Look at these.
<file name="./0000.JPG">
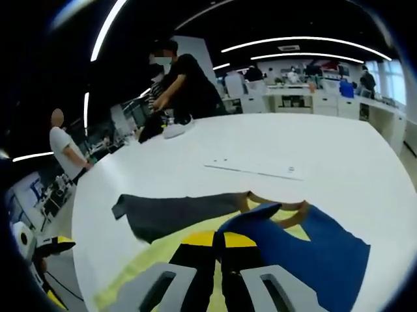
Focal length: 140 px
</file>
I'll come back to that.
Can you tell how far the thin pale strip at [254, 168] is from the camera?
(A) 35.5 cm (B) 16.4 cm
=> (A)
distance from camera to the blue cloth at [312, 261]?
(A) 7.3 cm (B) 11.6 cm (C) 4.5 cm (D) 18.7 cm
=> (B)
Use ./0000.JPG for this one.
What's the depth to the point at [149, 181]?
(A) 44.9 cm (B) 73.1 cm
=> (A)
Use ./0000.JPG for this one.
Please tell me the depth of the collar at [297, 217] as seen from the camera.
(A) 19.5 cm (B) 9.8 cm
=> (A)
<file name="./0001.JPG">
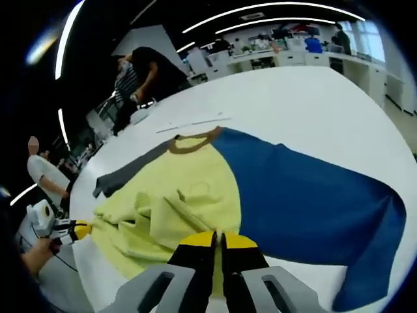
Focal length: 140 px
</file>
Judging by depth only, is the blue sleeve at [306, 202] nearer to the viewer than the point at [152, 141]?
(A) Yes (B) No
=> (A)
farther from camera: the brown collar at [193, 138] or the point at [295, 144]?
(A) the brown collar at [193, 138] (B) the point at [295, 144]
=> (A)
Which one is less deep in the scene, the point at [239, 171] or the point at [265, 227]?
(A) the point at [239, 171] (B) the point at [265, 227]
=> (B)
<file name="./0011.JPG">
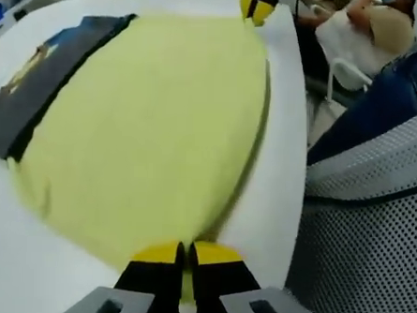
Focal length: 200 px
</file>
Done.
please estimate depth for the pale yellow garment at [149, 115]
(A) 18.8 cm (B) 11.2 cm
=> (A)
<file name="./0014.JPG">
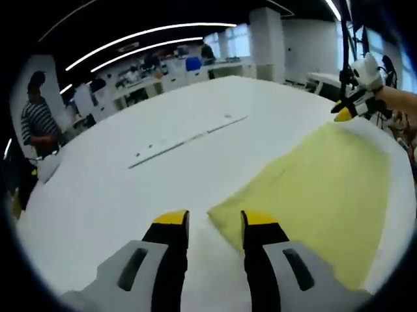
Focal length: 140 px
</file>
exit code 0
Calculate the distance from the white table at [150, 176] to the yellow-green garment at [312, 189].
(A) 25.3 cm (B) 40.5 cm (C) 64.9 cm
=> (A)
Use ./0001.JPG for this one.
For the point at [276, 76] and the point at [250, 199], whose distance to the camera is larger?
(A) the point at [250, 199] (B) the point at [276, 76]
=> (B)
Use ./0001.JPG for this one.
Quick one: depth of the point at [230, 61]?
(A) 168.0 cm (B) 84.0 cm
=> (A)
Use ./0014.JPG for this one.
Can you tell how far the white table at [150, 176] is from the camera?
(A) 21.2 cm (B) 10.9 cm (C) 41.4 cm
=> (A)
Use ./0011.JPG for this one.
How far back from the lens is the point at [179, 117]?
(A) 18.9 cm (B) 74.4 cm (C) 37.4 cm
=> (A)
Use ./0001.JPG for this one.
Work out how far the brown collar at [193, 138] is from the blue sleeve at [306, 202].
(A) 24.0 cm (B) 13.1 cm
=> (A)
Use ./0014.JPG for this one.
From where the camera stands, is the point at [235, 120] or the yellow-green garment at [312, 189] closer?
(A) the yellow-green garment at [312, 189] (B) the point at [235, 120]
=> (A)
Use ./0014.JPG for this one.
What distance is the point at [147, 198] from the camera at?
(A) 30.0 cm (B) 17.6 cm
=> (B)
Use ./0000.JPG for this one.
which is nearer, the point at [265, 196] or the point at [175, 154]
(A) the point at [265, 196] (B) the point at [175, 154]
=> (A)
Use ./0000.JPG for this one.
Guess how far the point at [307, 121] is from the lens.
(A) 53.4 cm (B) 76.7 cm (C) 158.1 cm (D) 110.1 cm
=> (A)
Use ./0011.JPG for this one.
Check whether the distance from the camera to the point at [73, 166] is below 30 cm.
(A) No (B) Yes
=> (B)
